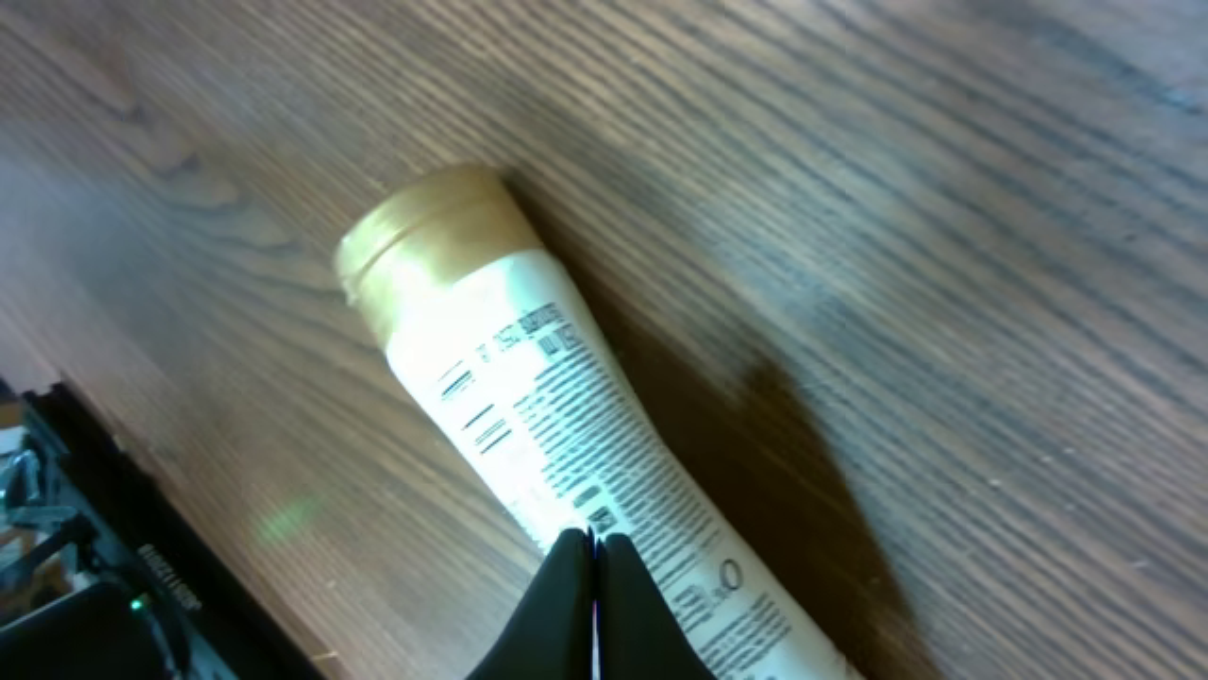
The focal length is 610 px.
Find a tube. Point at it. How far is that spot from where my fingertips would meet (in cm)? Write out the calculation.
Where the fingertips would meet: pixel (596, 562), depth ≈ 9.5 cm
Tube: pixel (463, 293), depth ≈ 12.8 cm
Forward = object depth - fingertip depth = 12.8 - 9.5 = 3.3 cm
Right of the fingertips ≈ -2.8 cm
Down from the fingertips ≈ -4.4 cm
Straight-line distance = √(forward² + right² + down²) = √(3.3² + (-2.8)² + (-4.4)²) = 6.2 cm
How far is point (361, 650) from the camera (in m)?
0.275
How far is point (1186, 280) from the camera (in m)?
0.105
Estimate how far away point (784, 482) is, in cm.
15.2
